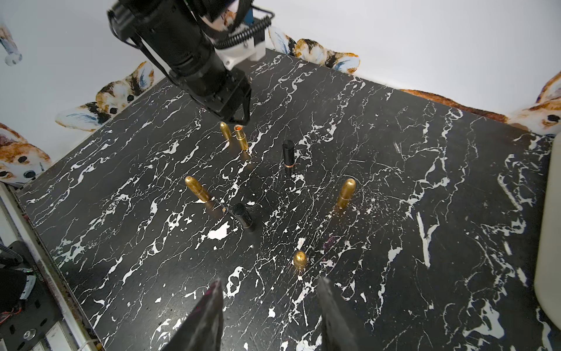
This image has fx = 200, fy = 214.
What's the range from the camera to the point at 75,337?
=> 30.2 cm
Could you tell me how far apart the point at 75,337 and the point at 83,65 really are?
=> 57.7 cm
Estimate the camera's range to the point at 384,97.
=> 45.7 cm
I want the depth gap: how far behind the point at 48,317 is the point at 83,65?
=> 20.2 cm
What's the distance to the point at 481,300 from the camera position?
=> 26.4 cm
